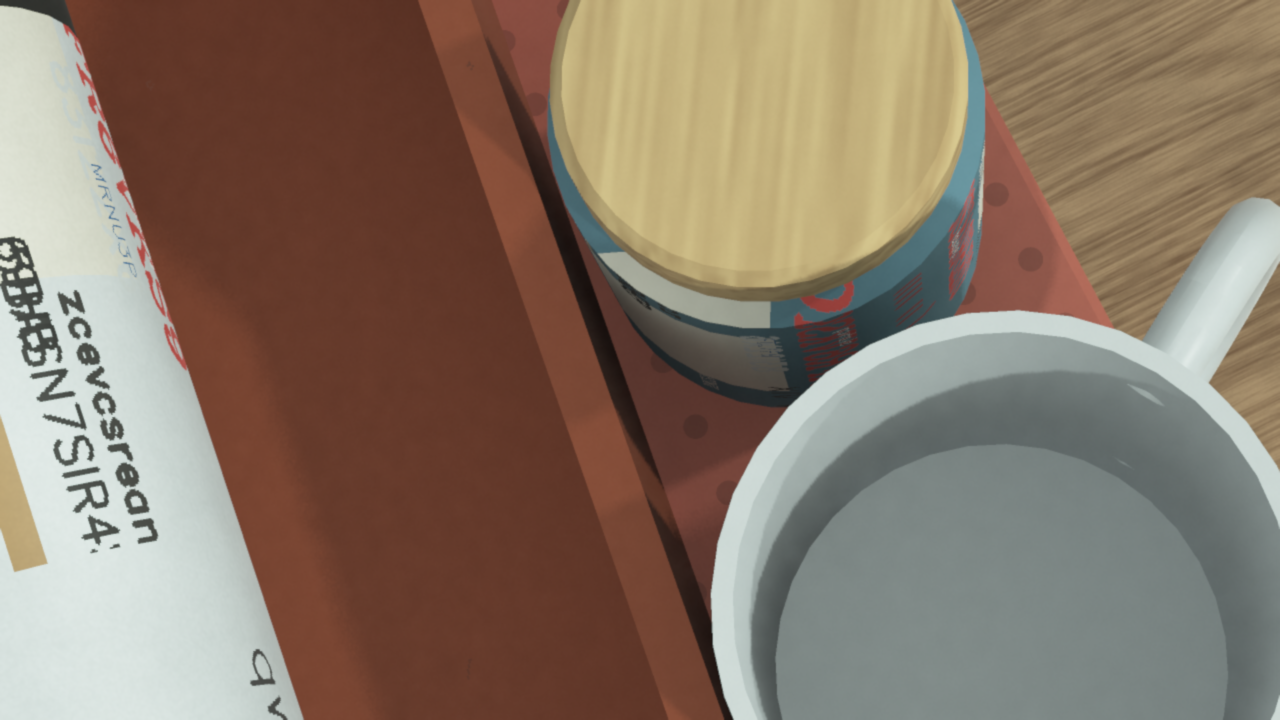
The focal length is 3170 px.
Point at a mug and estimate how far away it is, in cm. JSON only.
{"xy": [1016, 522], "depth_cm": 54.1}
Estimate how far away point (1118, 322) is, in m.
1.170
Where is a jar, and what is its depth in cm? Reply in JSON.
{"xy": [771, 175], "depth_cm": 45.7}
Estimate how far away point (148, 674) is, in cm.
42.8
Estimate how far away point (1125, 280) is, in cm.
117.3
